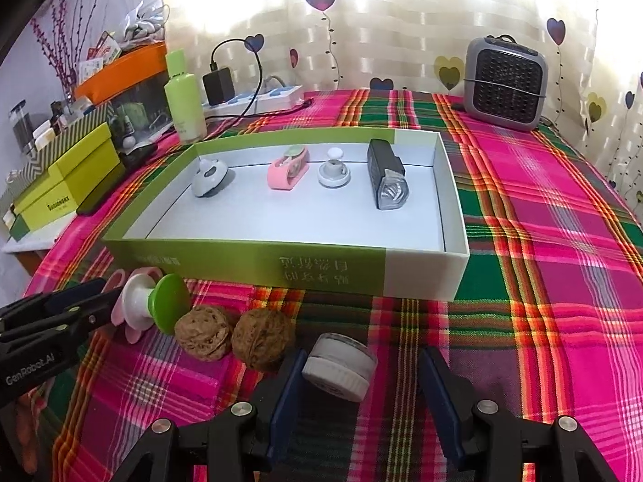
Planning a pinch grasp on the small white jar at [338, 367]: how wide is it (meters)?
Just about 0.026 m.
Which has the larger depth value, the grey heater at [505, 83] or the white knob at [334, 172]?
The grey heater lies farther out.
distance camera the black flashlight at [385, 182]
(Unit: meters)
It's roughly 0.172 m from the lens.
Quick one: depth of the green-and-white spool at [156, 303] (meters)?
0.115 m, roughly.
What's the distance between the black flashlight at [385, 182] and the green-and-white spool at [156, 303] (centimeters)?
They're about 15.1 cm apart.
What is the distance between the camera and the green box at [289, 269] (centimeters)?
I'd estimate 13.6 cm.
